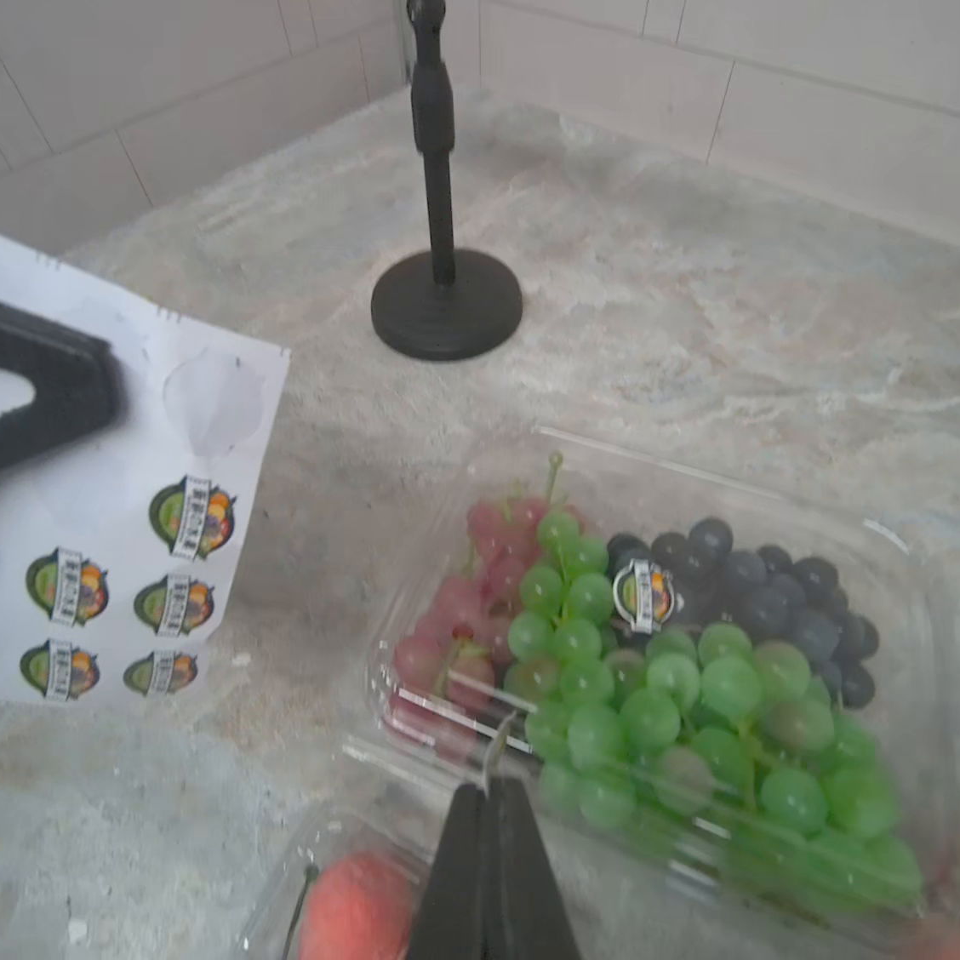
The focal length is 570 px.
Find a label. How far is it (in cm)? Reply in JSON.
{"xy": [197, 489], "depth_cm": 13.5}
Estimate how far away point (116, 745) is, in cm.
26.7
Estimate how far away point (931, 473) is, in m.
0.343
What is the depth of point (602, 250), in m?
0.480
